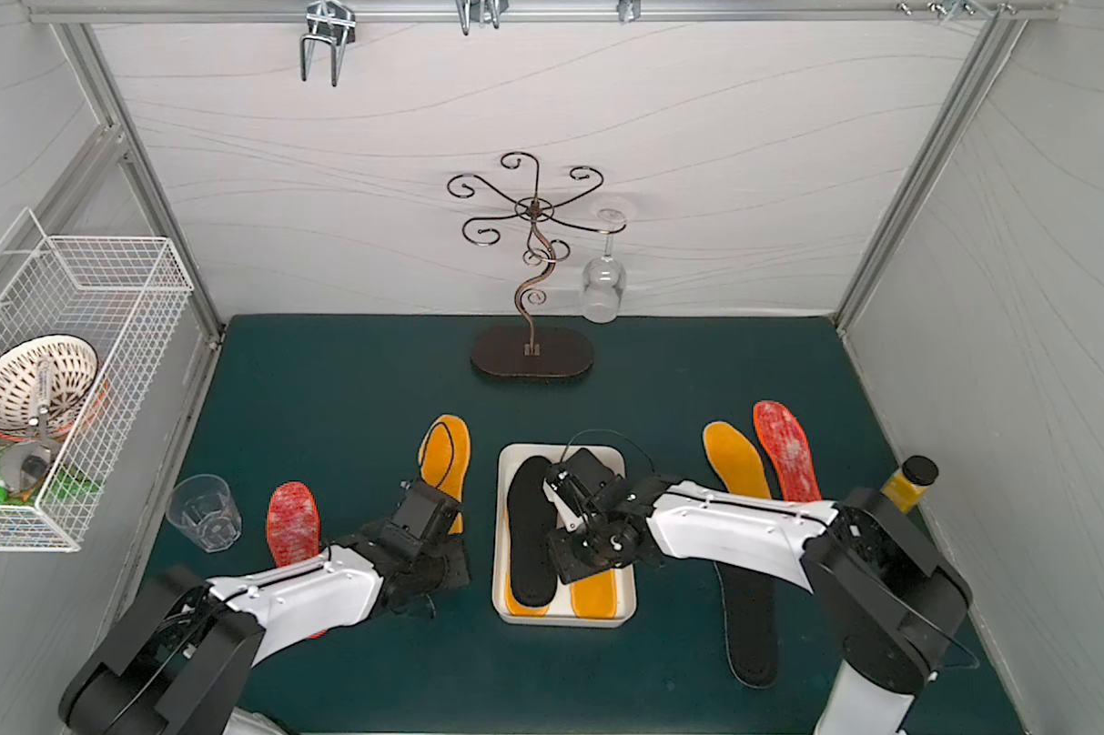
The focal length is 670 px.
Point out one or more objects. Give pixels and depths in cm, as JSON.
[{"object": "white plastic strainer", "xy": [38, 385], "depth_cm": 65.3}, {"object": "hanging wine glass", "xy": [604, 282], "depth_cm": 99.6}, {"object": "white wire basket", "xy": [9, 422], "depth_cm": 65.6}, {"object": "brown metal glass rack", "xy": [503, 354], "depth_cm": 117.6}, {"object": "clear plastic cup", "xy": [202, 506], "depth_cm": 95.7}]
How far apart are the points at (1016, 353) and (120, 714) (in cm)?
104.0
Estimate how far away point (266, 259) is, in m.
1.17
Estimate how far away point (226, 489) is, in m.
0.92
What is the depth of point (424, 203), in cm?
110.1
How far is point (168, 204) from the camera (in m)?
1.07
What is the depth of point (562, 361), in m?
1.18
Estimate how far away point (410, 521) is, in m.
0.72
